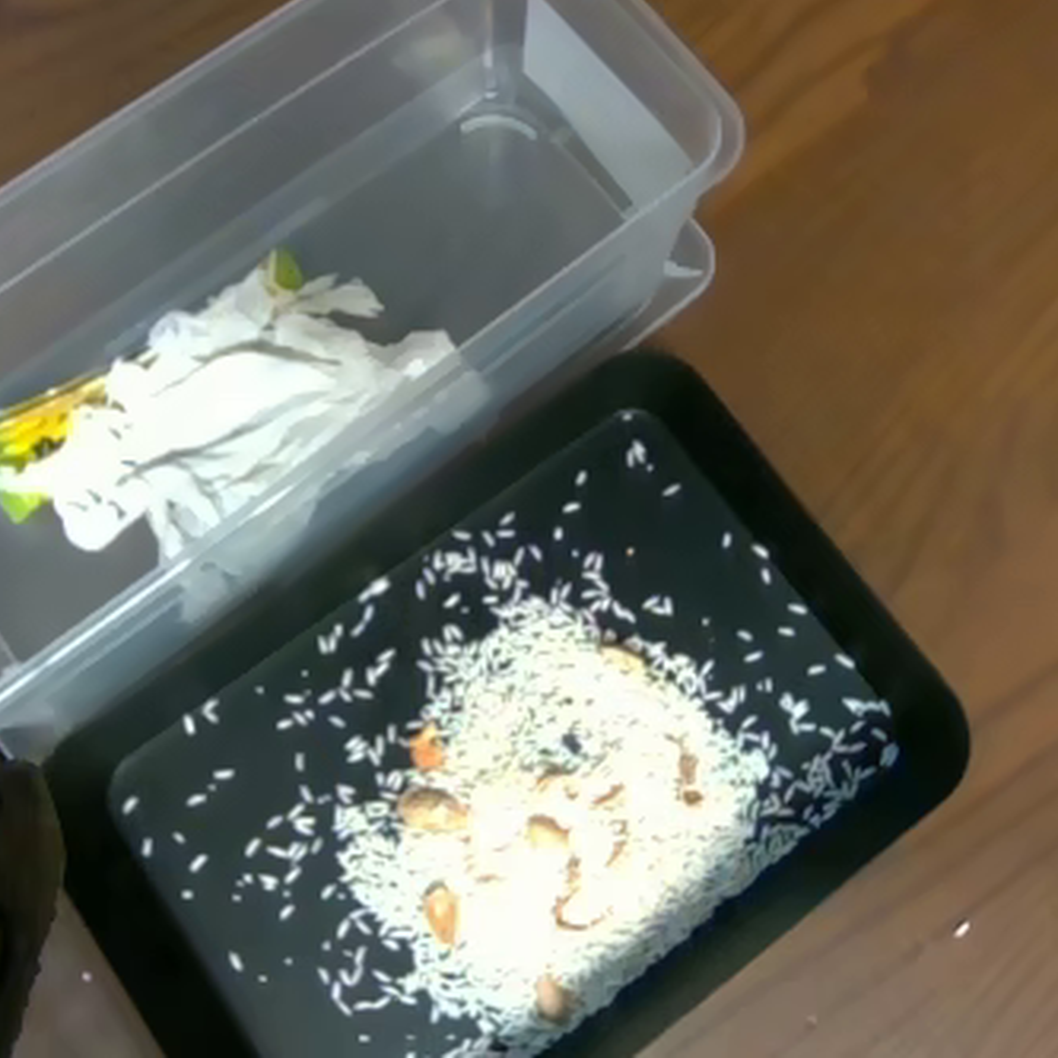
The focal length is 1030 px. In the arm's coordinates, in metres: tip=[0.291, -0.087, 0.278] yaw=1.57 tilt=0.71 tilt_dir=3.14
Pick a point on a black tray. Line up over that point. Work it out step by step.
Black tray: at (643, 411)
Going straight down, the gripper lands at: (556, 802)
Gap right in the picture ~ 0.034 m
Gap up in the picture ~ 0.149 m
Picture right, in the arm's axes = (cos(yaw), sin(yaw)) = (cos(1.57), sin(1.57)) = (0.001, 1.000)
Picture up, in the arm's axes = (-sin(yaw), cos(yaw)) = (-1.000, 0.001)
Move = gap right * picture right + gap up * picture up = 0.034 * (0.001, 1.000) + 0.149 * (-1.000, 0.001) = (-0.149, 0.034) m
New position = tip + move = (0.291, -0.087) + (-0.149, 0.034) = (0.142, -0.053) m
Distance to move = sqrt((-0.149)**2 + 0.034**2) = 0.153 m
Lined up to begin with (within 0.02 m)? 0.153 >= 0.02, so no
